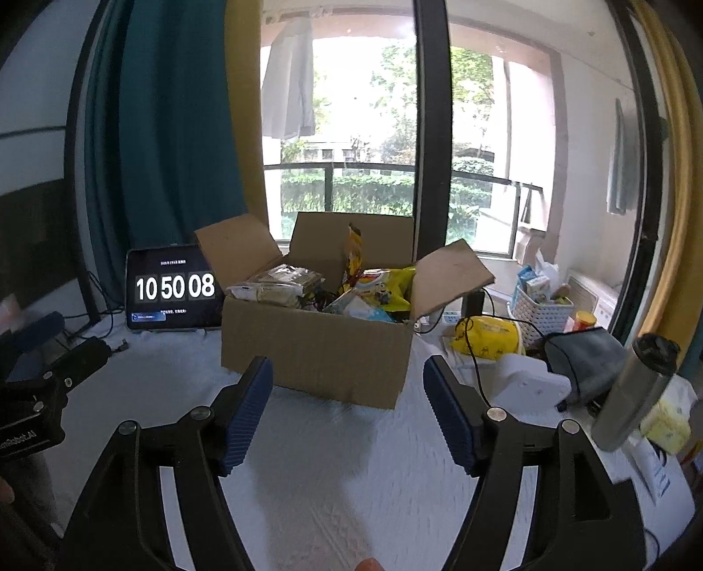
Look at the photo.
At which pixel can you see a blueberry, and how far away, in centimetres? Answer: I can't answer that: there isn't a blueberry in the photo.
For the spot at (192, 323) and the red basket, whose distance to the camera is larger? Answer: The camera can't see the red basket from here.
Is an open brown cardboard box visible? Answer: Yes.
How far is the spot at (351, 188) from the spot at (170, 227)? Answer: Around 159.5 cm.
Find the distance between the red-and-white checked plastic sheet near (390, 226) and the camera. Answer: I don't see any red-and-white checked plastic sheet in this image.
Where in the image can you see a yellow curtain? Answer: (245, 128)
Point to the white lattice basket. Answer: (540, 309)
